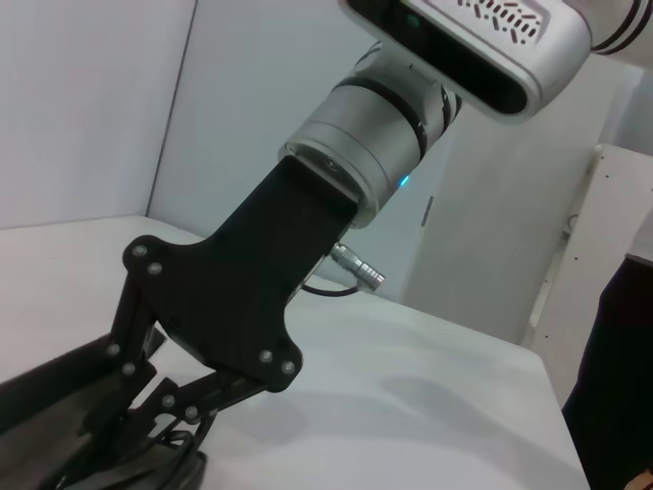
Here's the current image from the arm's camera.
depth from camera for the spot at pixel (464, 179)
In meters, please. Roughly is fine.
1.70 metres
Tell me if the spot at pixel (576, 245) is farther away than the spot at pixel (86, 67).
Yes
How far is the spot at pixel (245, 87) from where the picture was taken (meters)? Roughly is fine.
0.87 metres
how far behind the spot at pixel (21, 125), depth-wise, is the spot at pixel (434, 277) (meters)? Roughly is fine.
1.13 metres
